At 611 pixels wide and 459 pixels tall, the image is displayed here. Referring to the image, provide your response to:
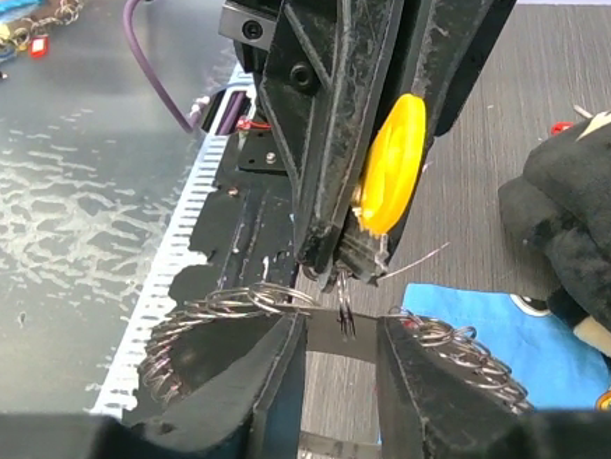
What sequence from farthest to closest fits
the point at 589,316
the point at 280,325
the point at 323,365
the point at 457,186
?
the point at 457,186
the point at 323,365
the point at 589,316
the point at 280,325

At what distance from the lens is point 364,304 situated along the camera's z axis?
1.467 feet

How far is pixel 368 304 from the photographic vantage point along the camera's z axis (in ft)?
1.466

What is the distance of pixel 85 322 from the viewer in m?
0.466

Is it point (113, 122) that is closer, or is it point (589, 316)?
point (589, 316)

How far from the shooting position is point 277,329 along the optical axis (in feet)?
0.433

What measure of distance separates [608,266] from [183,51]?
577mm

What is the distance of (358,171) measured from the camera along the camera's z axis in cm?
10.5

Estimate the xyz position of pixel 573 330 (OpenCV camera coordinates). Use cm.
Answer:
(19.3, 7.3, 37.7)

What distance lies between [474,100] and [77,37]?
531 mm

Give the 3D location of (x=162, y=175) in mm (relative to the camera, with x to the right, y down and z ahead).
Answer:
(-143, -54, 572)

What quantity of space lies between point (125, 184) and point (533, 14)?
544 millimetres

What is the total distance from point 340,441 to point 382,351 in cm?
28.2

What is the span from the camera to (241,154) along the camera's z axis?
0.574 metres

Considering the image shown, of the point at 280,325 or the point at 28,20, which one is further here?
the point at 28,20

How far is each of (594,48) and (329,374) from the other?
517 mm

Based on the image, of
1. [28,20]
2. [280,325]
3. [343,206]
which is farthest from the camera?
[28,20]

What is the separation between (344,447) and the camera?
0.372 metres

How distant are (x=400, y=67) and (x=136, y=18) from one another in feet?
2.513

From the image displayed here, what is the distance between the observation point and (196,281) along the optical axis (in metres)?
0.480

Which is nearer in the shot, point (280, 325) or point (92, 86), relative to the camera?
point (280, 325)

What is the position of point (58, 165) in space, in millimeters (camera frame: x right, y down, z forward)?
(-259, -66, 601)

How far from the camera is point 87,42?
0.758 metres
